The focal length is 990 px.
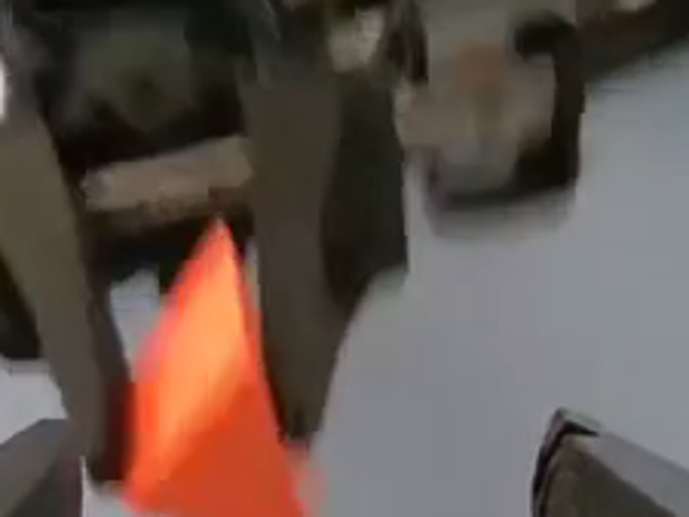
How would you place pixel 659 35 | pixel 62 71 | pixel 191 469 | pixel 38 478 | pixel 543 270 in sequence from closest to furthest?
pixel 38 478 → pixel 191 469 → pixel 62 71 → pixel 543 270 → pixel 659 35

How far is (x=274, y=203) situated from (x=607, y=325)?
0.281 meters

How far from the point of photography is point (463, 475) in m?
0.400

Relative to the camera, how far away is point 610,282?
0.472 meters

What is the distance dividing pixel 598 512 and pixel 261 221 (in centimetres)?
11.9

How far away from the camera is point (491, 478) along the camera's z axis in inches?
15.49

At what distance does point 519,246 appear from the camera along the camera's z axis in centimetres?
52.2

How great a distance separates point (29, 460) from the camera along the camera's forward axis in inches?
3.54

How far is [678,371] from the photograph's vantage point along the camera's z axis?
41.1cm

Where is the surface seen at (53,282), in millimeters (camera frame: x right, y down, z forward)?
(-55, 5, 184)

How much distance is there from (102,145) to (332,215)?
59 mm

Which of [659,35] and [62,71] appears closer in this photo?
[62,71]

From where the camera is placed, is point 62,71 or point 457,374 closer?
point 62,71

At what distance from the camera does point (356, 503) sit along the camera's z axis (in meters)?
0.404

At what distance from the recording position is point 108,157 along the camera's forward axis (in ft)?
0.739

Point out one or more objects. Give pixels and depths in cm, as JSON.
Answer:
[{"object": "wedge", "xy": [215, 408], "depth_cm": 15.5}]

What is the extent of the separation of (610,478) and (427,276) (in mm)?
437

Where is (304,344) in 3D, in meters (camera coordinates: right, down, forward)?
(-0.008, 0.017, 0.191)
